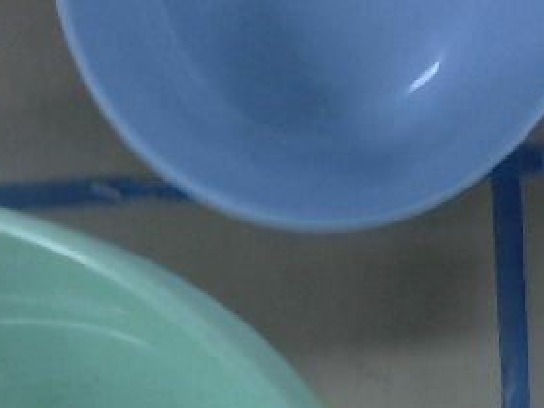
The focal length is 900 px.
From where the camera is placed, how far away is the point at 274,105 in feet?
0.98

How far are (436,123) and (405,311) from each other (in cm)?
6.8

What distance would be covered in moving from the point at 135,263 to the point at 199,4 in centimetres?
14.1

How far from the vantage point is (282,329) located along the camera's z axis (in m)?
0.31

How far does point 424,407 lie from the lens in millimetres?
310

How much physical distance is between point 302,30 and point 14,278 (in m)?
0.15

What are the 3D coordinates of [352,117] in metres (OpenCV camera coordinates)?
(0.026, -0.028, 0.295)

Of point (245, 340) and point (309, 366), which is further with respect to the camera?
point (309, 366)

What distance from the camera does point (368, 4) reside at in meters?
0.29

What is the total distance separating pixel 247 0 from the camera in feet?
0.98

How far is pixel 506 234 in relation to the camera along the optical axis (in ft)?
1.00

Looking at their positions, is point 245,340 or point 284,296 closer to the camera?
point 245,340

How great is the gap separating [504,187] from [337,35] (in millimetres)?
76

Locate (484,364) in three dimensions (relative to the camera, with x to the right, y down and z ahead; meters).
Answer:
(0.074, 0.056, 0.307)

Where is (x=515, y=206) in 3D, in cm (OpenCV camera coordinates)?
(8.3, 0.1, 30.4)

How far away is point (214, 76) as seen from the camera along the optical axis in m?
0.30

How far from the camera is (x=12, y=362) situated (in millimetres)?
194

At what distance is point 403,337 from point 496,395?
39 millimetres

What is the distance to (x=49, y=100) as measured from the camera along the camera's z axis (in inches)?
12.99

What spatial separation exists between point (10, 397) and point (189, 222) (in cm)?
12.9
